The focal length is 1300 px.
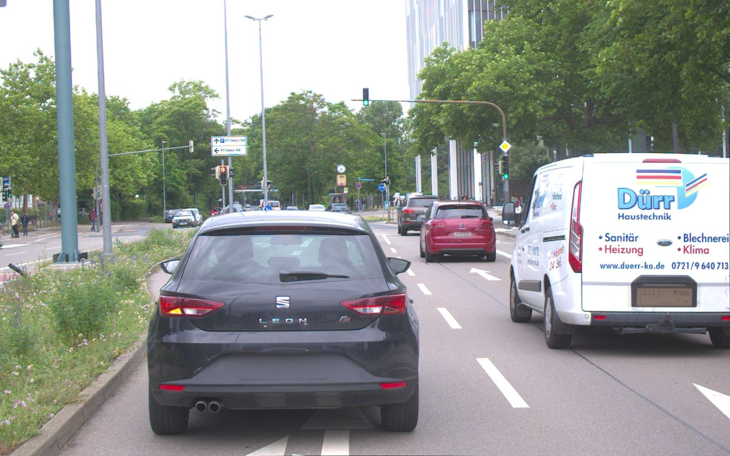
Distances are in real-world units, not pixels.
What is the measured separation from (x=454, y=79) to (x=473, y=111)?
224 centimetres

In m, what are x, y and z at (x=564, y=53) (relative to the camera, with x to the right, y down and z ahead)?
(10.05, -8.39, 64.80)

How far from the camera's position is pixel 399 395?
7449mm

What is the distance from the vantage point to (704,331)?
11.9m

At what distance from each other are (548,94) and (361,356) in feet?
180

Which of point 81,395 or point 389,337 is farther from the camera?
point 81,395

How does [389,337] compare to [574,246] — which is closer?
[389,337]

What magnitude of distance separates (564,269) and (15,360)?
18.3 ft

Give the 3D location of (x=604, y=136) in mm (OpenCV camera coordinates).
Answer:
(12131, -4338, 65248)

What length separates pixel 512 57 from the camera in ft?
204

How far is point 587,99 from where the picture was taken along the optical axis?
67381mm

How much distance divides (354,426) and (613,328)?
204 inches

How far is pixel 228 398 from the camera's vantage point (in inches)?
287

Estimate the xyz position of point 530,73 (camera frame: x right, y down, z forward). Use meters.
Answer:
(7.95, -7.01, 61.46)

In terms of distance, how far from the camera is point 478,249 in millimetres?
32402

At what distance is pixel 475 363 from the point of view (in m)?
12.5

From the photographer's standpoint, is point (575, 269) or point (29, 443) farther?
point (575, 269)

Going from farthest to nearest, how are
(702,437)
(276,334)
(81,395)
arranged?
(81,395) → (702,437) → (276,334)

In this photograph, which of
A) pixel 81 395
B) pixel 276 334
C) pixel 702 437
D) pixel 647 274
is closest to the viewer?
pixel 276 334

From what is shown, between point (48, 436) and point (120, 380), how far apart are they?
8.39 ft

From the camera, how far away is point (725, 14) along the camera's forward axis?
36526 millimetres

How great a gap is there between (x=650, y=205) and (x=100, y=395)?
17.5 feet

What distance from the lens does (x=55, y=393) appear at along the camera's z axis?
9199 millimetres
